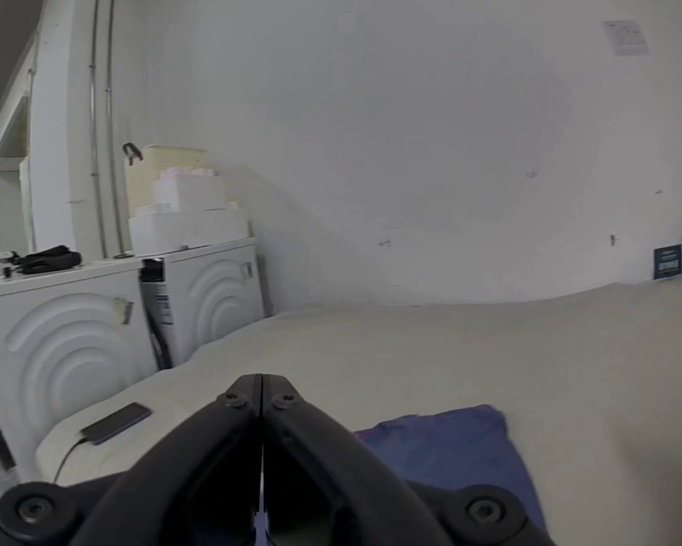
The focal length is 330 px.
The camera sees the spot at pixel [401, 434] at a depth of 0.509 m.
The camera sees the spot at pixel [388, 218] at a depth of 1.364 m.
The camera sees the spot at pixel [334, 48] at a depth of 1.263 m.
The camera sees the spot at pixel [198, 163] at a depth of 1.430 m.
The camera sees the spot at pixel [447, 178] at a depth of 1.240 m.
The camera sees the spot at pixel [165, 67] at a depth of 1.644 m.
